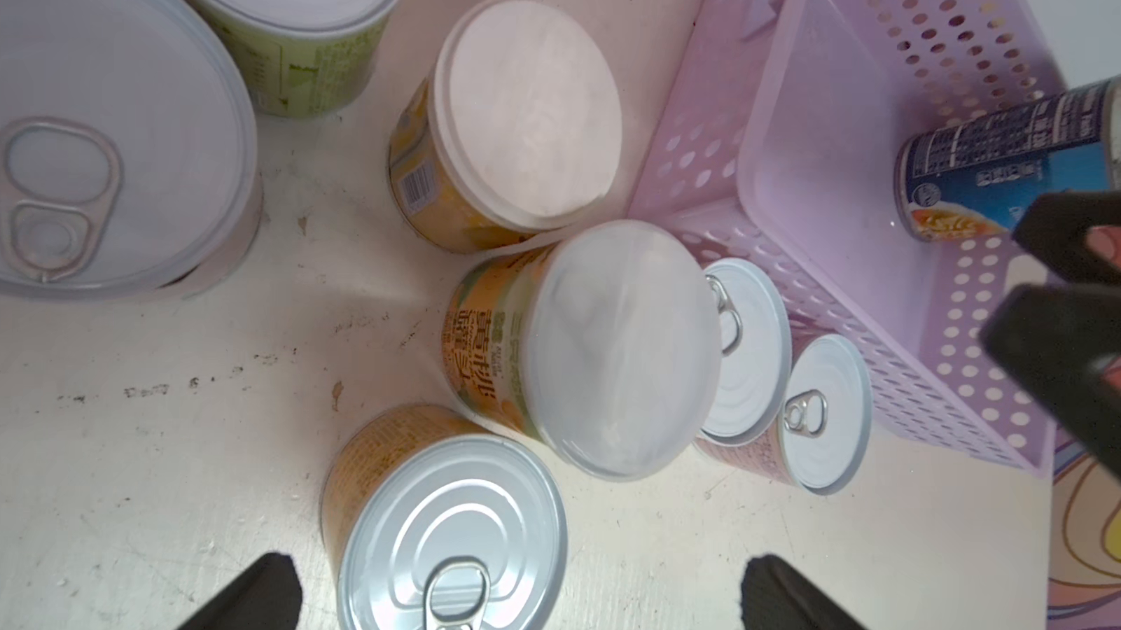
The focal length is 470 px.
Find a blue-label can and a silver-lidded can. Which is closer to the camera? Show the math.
Blue-label can: at (975, 170), depth: about 33.6 cm
Silver-lidded can: at (443, 523), depth: about 14.3 cm
Depths: 14.3 < 33.6
Closer: silver-lidded can
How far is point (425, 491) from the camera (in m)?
0.140
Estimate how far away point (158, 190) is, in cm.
11.1
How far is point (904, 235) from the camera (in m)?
0.380
